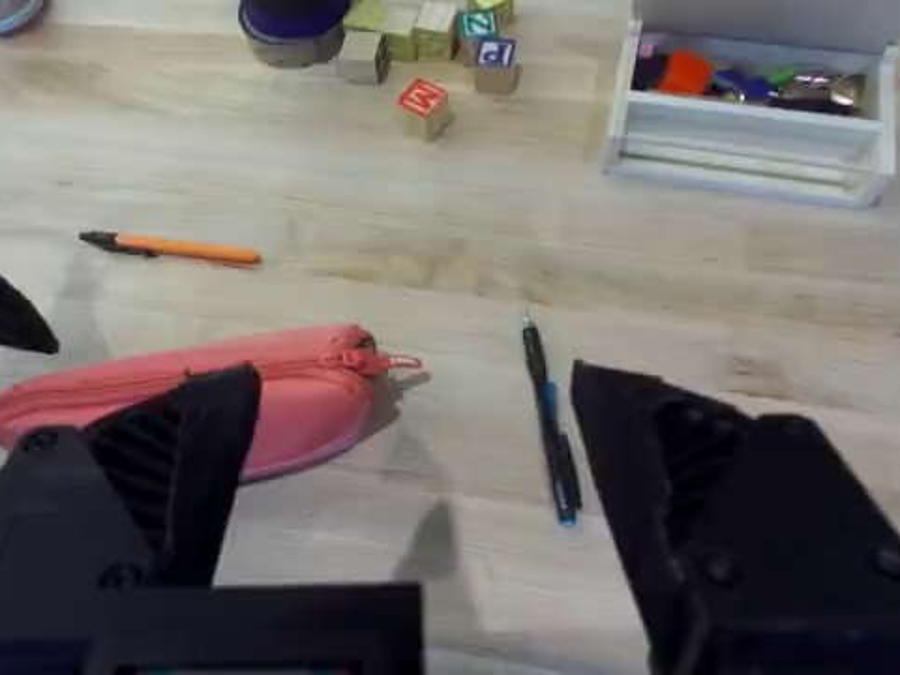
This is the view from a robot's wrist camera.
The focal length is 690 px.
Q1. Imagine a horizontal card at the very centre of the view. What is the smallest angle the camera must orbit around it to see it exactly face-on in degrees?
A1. ~23 degrees

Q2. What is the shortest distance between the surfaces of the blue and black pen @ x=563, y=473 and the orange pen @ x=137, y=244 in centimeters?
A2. ~19.9 cm

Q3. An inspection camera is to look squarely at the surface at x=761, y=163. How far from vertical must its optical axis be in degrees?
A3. ~1 degree

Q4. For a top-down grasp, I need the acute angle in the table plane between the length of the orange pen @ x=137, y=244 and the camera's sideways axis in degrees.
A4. ~8 degrees

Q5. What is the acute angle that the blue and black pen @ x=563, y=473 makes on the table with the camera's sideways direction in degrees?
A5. ~82 degrees

